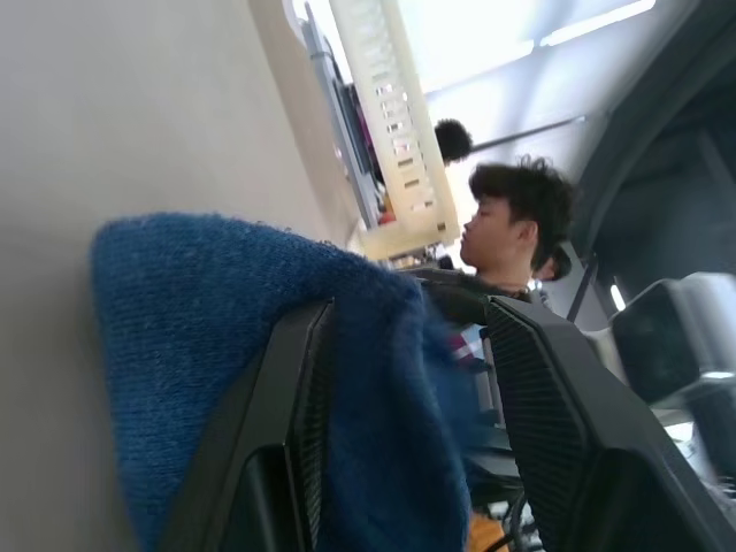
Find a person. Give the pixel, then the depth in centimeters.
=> (518,220), 90.7 centimetres
